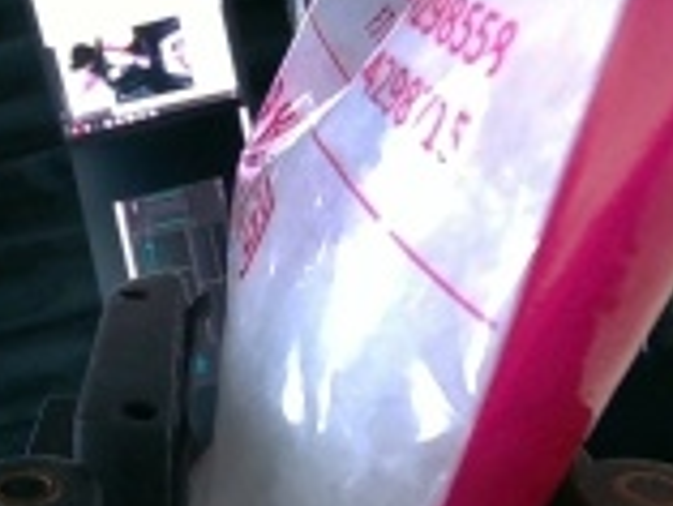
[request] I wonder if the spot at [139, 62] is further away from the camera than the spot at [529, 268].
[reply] yes
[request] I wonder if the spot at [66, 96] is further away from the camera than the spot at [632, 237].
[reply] yes
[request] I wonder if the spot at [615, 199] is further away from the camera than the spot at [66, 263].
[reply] no
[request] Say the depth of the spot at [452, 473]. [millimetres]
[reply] 70 millimeters
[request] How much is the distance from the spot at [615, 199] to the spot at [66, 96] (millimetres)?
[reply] 2248 millimeters
